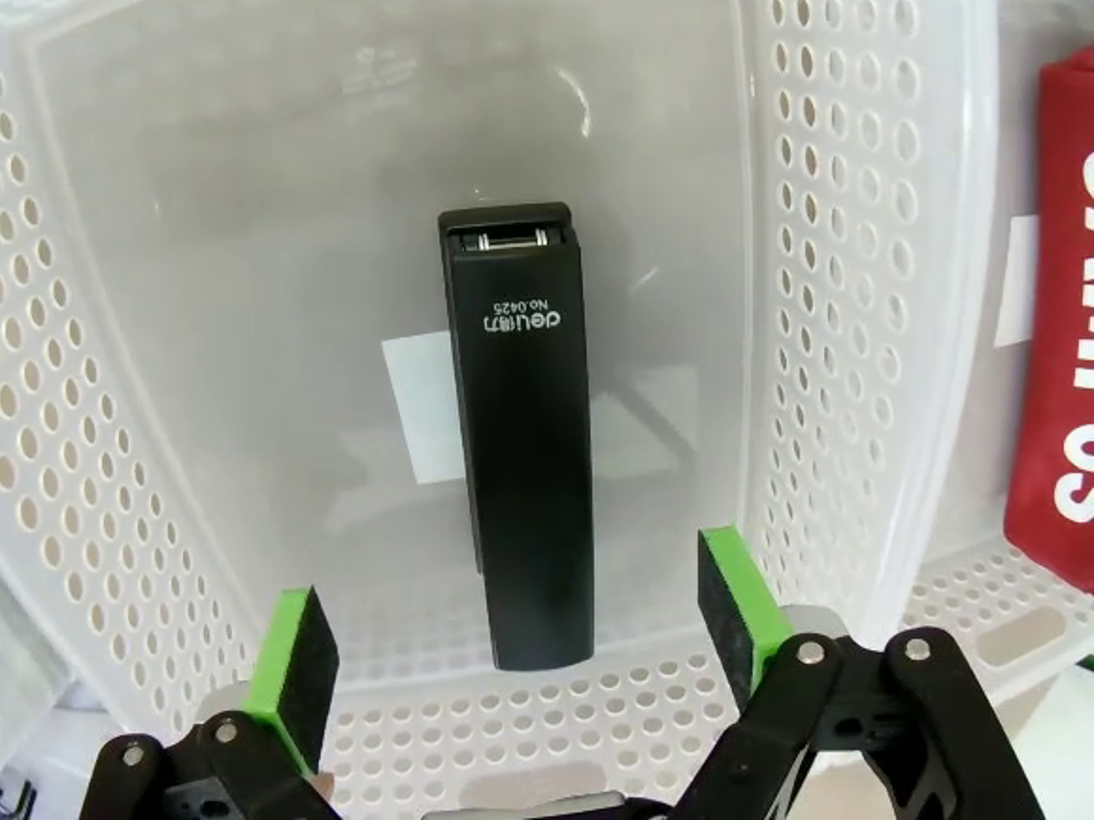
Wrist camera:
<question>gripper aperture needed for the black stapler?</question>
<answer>0.03 m</answer>
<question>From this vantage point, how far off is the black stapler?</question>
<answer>0.15 m</answer>
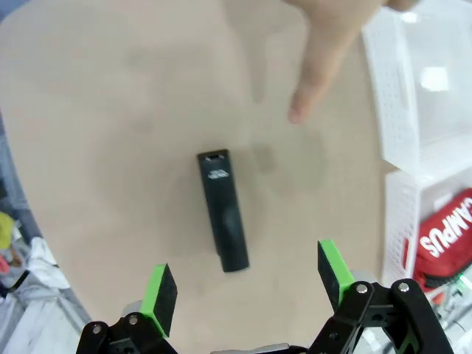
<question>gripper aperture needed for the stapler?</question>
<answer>0.03 m</answer>
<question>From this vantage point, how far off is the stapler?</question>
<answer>0.24 m</answer>
